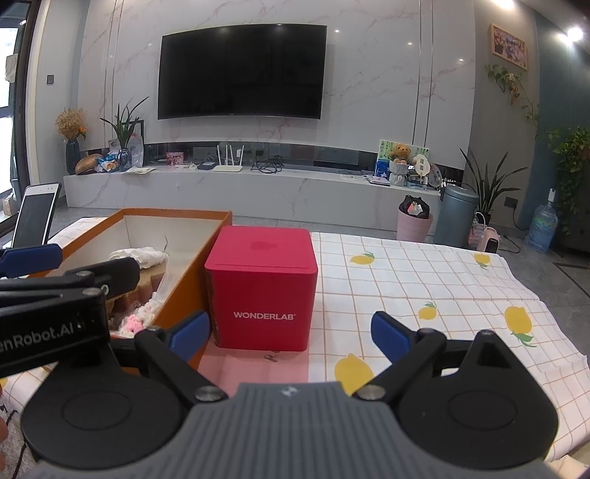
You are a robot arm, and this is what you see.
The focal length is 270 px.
(1) need distance the red WONDERLAB cube at (264, 285) to the spot at pixel (170, 46)
I need it in m. Roughly is fine.
Solution: Roughly 2.0 m.
(2) What is the distance between the box at (184, 279) and the spot at pixel (289, 166), measured point to point, in m? Roughly is fine.
Solution: Around 1.7 m.
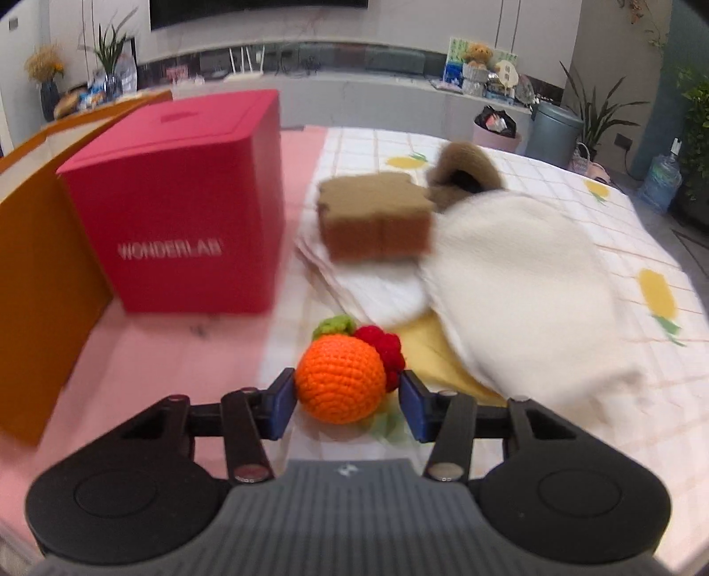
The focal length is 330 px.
(3) need distance the brown plush at (465, 168) to the cream mitt at (523, 288)
I need it in m. Roughly is fine.
Solution: Roughly 0.1 m.
(4) What is the distance between the pink mat at (177, 354) and the red box at (177, 204), measured point to point, in m? Roughly is fine.
Solution: Around 0.1 m.
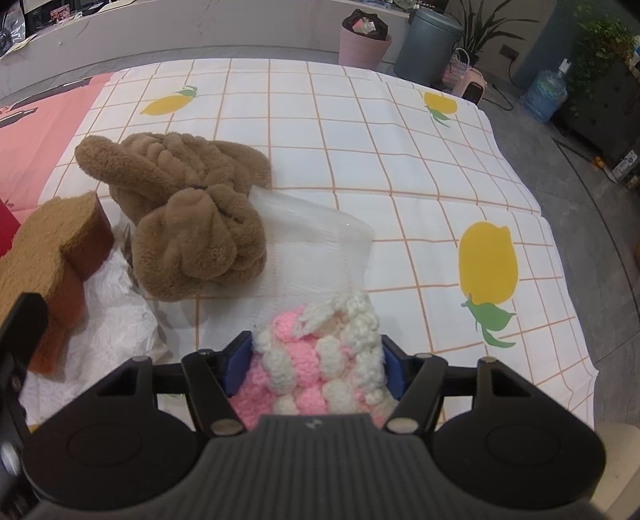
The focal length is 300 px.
(5) need distance the pink plastic waste bin at (365, 43) to the spot at pixel (372, 271)
I need it in m. Roughly is fine.
Solution: Roughly 1.1 m.
(6) What is the distance between the spot at pixel (323, 130) and the grey lidded trash can at (430, 44), measured point to point, in m? Roughly is fine.
Solution: Around 1.2 m.
